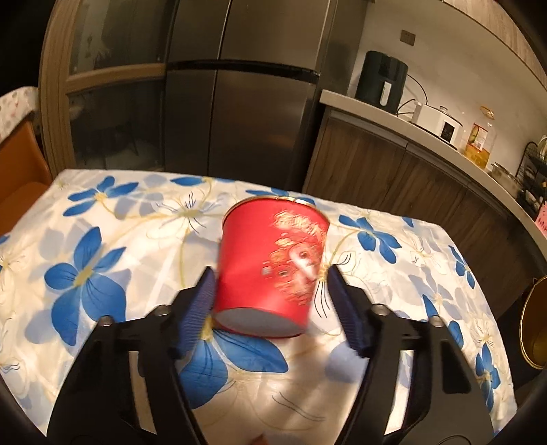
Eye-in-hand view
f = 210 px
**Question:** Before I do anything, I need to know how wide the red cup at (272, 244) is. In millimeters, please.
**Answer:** 61 mm wide.

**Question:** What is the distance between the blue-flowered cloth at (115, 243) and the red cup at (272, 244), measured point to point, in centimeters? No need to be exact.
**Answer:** I'd say 14 cm.

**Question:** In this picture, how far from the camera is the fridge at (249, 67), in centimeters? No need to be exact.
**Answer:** Depth: 55 cm.

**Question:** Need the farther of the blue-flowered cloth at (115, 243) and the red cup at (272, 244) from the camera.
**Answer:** It's the blue-flowered cloth.

